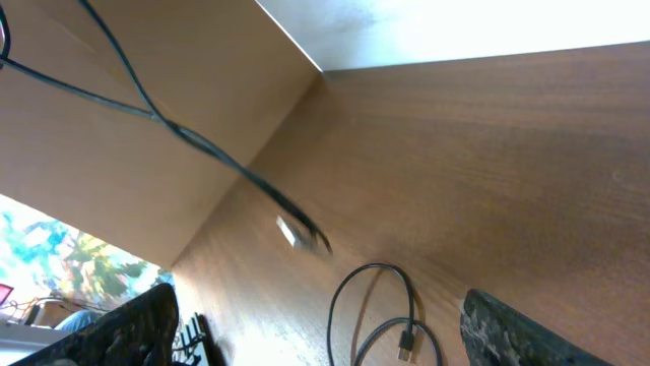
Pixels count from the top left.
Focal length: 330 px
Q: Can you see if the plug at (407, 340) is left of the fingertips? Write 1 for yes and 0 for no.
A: 0
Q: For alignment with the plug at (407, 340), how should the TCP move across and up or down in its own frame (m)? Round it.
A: Move 0.10 m right and 0.26 m down.
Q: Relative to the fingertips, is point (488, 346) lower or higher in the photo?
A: Point (488, 346) is lower in the photo.
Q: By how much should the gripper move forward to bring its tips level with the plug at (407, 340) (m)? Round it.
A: It's 0.21 m.
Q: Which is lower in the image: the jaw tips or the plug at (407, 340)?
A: In the image, the plug at (407, 340) appears lower than the jaw tips.
